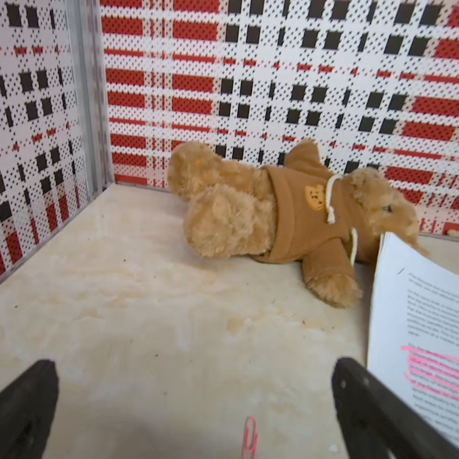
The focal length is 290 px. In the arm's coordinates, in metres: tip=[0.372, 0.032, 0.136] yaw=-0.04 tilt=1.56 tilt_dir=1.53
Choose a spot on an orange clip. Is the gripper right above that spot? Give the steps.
Orange clip: at (249, 441)
Where the gripper would land: below the image
Gap right in the image ≈ 0.047 m
Gap up in the image ≈ 0.046 m
Image right, in the arm's axes = (cos(yaw), sin(yaw)) = (cos(-0.04), sin(-0.04)) = (0.999, -0.040)
Image up, in the arm's axes = (-sin(yaw), cos(yaw)) = (0.040, 0.999)
Move = gap right * image right + gap up * image up = 0.047 * (0.999, -0.040) + 0.046 * (0.040, 0.999) = (0.049, 0.044) m
Goal = tip + move = (0.372, 0.032) + (0.049, 0.044) = (0.421, 0.076) m
Length of the move = sqrt(0.049^2 + 0.044^2) = 0.066 m
Lined up (within 0.02 m)? 0.066 >= 0.02, so no
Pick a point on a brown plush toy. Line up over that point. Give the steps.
Brown plush toy: at (295, 211)
Where the gripper would land: below the image
Gap right in the image ≈ 0.119 m
Gap up in the image ≈ 0.223 m
Image right, in the arm's axes = (cos(yaw), sin(yaw)) = (cos(-0.04), sin(-0.04)) = (0.999, -0.040)
Image up, in the arm's axes = (-sin(yaw), cos(yaw)) = (0.040, 0.999)
Move = gap right * image right + gap up * image up = 0.119 * (0.999, -0.040) + 0.223 * (0.040, 0.999) = (0.128, 0.218) m
Goal = tip + move = (0.372, 0.032) + (0.128, 0.218) = (0.500, 0.250) m
Length of the move = sqrt(0.128^2 + 0.218^2) = 0.253 m
Lined up before moving (within 0.02 m)? 0.253 >= 0.02, so no
